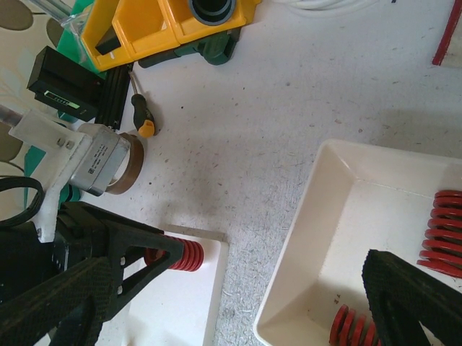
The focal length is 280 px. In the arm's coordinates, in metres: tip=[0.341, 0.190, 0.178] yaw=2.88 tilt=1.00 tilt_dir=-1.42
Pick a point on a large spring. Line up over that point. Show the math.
Large spring: at (442, 255)
Going straight down, the gripper lands at: (345, 281)
Error right in the image ≈ 0.067 m
Error up in the image ≈ 0.013 m
Image right, in the arm's axes = (cos(yaw), sin(yaw)) = (cos(2.88), sin(2.88)) = (-0.966, 0.259)
Image up, in the arm's axes = (-sin(yaw), cos(yaw)) = (-0.259, -0.966)
Move = error right × image right + error up × image up = 0.067 × (-0.966, 0.259) + 0.013 × (-0.259, -0.966) = (-0.068, 0.005) m
New position = tip + move = (0.341, 0.190) + (-0.068, 0.005) = (0.273, 0.195) m
Distance to move = √((-0.068)² + 0.005²) = 0.068 m
Lined up before the move (within 0.02 m)? 0.068 ≥ 0.02, so no
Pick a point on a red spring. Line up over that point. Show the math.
Red spring: at (191, 261)
Going straight down, the gripper lands at: (345, 281)
Error right in the image ≈ -0.124 m
Error up in the image ≈ 0.019 m
Image right, in the arm's axes = (cos(yaw), sin(yaw)) = (cos(2.88), sin(2.88)) = (-0.966, 0.259)
Image up, in the arm's axes = (-sin(yaw), cos(yaw)) = (-0.259, -0.966)
Move = error right × image right + error up × image up = -0.124 × (-0.966, 0.259) + 0.019 × (-0.259, -0.966) = (0.115, -0.050) m
New position = tip + move = (0.341, 0.190) + (0.115, -0.050) = (0.456, 0.140) m
Distance to move = √(0.115² + (-0.050)²) = 0.125 m
Lined up before the move (within 0.02 m)? 0.125 ≥ 0.02, so no
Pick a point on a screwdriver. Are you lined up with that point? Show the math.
Screwdriver: at (143, 119)
Going straight down, the gripper lands at: (345, 281)
Error right in the image ≈ -0.250 m
Error up in the image ≈ 0.233 m
Image right, in the arm's axes = (cos(yaw), sin(yaw)) = (cos(2.88), sin(2.88)) = (-0.966, 0.259)
Image up, in the arm's axes = (-sin(yaw), cos(yaw)) = (-0.259, -0.966)
Move = error right × image right + error up × image up = -0.250 × (-0.966, 0.259) + 0.233 × (-0.259, -0.966) = (0.181, -0.290) m
New position = tip + move = (0.341, 0.190) + (0.181, -0.290) = (0.522, -0.100) m
Distance to move = √(0.181² + (-0.290)²) = 0.342 m
Lined up (within 0.02 m)? 0.342 ≥ 0.02, so no
